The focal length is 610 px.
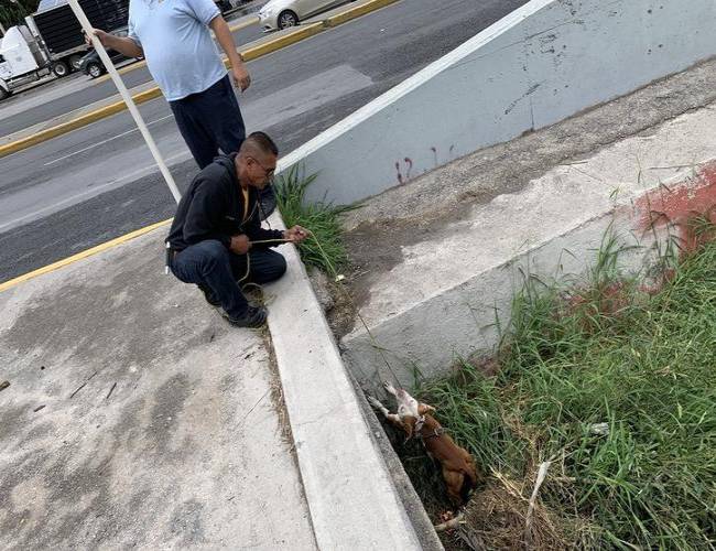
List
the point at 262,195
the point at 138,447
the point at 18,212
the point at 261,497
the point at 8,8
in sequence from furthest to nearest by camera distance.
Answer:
the point at 8,8 → the point at 18,212 → the point at 262,195 → the point at 138,447 → the point at 261,497

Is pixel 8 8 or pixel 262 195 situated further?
pixel 8 8

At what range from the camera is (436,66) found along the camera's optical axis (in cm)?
429

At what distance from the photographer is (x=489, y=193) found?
4.18m

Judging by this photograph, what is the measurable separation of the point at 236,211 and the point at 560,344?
1906 mm

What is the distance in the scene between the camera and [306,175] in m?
4.29

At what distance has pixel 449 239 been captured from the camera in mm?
3826

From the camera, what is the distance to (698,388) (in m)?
2.88

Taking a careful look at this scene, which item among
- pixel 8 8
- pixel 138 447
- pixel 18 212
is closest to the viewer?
pixel 138 447

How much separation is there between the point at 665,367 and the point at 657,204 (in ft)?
3.92

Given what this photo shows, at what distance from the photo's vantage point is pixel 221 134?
383 centimetres

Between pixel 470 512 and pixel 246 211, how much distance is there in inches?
70.4

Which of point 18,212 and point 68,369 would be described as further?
point 18,212

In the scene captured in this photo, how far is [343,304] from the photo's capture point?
3504 millimetres

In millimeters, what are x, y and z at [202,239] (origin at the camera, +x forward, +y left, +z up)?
(3027, 777, 179)

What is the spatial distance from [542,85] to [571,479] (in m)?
2.99

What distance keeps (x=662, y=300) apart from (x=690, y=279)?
22cm

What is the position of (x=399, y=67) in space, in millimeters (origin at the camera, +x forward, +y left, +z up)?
(7910, -538, 2706)

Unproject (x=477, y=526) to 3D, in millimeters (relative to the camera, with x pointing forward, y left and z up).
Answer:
(2629, -518, -1085)

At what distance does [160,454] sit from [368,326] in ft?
4.08

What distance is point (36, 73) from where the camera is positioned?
2169 cm

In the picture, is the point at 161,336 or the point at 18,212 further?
the point at 18,212

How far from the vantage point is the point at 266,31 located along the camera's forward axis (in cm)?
1389
